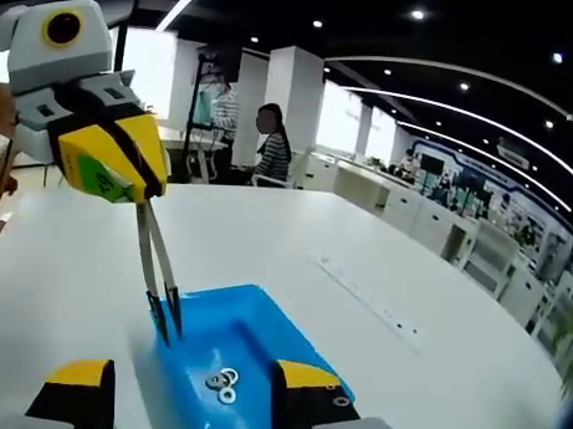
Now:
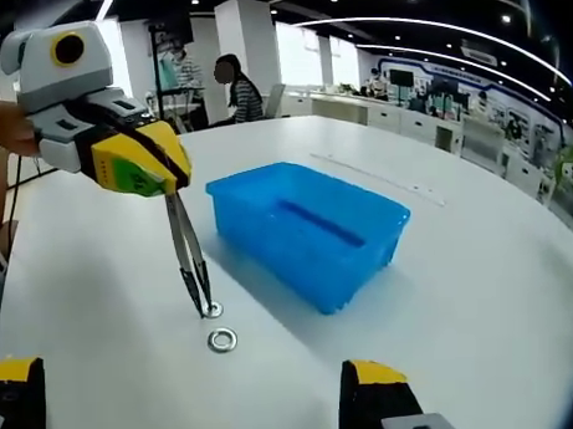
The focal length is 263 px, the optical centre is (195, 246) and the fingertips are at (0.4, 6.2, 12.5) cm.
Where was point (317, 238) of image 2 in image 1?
[255, 380]
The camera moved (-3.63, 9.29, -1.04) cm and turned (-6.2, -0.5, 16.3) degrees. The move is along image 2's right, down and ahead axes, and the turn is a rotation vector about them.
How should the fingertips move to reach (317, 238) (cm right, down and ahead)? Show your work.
In image 1: (255, 380)
Lens distortion: too large to triangulate
Depth ≈ 24.3 cm
Right of the camera ≈ 12.2 cm
Down from the camera ≈ -0.8 cm
From the fingertips = (right, down, depth) − fingertips = (12.2, -0.8, 24.3) − (0.4, 6.2, 12.5) = (11.8, -7.0, 11.8) cm
If I closed now, would that point be between the fingertips? no
